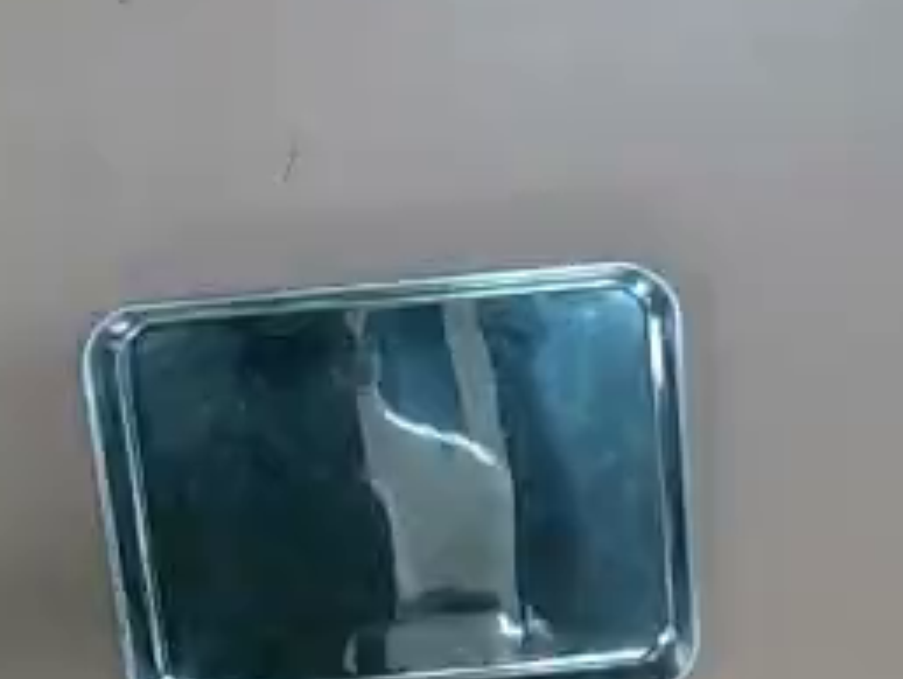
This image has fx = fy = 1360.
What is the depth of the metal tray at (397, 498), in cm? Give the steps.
Real size ≈ 26.5 cm
Opposite edges: (107, 523), (682, 475)
Apparent size = √((682 − 107)² + (523 − 475)²) = 577 px
Depth = focal length × real size / apparent size = 1360 × 26.5 / 577 = 62.5 cm
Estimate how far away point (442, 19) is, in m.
0.591
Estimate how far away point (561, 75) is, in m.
0.597
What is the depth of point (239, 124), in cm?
59.7
